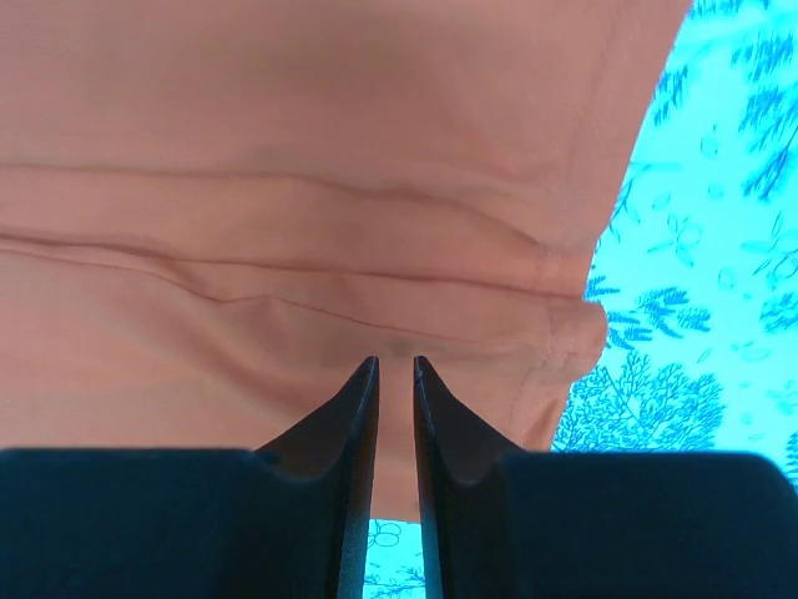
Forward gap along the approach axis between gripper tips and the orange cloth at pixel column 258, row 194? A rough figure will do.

~4 cm.

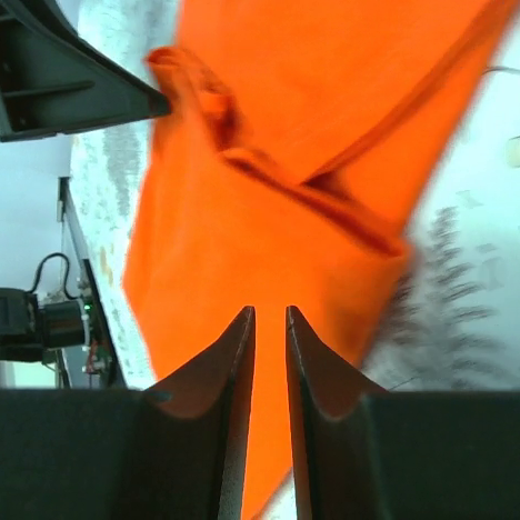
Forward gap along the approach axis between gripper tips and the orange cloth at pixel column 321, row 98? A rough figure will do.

~7 cm.

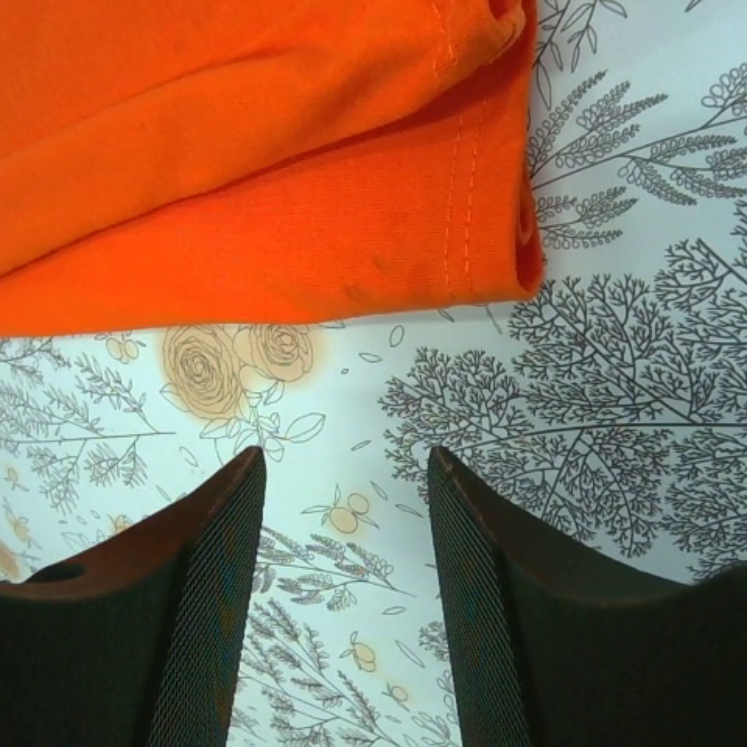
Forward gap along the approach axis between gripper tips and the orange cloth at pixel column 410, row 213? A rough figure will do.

~5 cm.

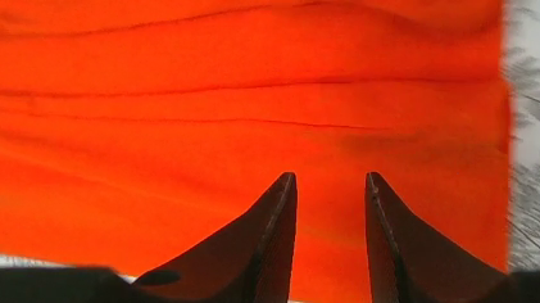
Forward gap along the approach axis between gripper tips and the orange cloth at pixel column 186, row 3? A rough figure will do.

~10 cm.

